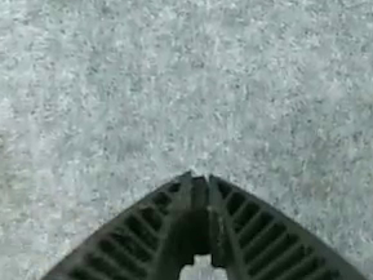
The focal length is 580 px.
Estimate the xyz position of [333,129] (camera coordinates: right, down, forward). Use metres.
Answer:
(0.047, -0.003, 0.186)

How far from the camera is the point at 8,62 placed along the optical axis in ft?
0.637

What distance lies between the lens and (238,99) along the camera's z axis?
190mm

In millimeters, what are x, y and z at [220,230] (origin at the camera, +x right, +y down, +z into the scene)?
(7, 19, 122)

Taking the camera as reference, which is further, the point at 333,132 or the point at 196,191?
the point at 333,132

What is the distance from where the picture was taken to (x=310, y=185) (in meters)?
0.181

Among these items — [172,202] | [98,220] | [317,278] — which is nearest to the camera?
[317,278]

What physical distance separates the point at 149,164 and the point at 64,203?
2.7cm

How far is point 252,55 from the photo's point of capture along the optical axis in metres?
0.193

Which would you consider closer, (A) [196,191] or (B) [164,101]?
(A) [196,191]

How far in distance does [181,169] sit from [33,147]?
0.149 feet

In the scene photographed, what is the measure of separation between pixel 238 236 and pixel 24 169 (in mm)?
93

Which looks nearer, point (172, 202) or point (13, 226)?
point (172, 202)

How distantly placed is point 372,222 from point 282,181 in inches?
1.20

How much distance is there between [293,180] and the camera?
182 millimetres

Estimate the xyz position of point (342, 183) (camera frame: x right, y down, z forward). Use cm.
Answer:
(4.9, 1.4, 18.1)

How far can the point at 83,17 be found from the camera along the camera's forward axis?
19.7 centimetres

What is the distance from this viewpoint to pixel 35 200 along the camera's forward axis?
0.601 feet

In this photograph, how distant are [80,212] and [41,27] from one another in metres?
0.062

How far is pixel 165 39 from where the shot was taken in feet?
0.641

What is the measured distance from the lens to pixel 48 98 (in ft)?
0.626

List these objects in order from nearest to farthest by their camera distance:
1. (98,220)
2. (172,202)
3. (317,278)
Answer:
(317,278), (172,202), (98,220)
